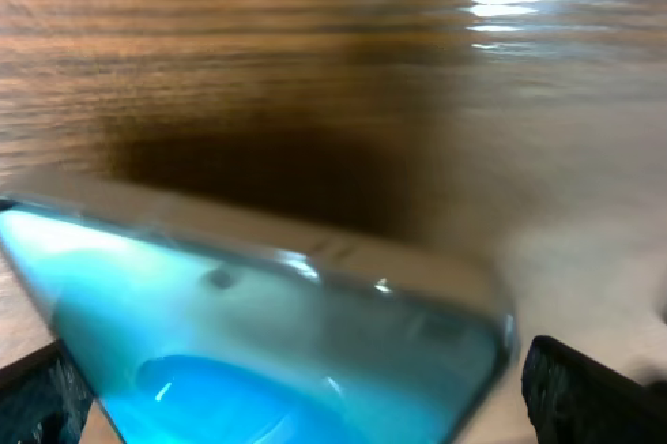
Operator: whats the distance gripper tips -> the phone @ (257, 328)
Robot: 2.1 cm.
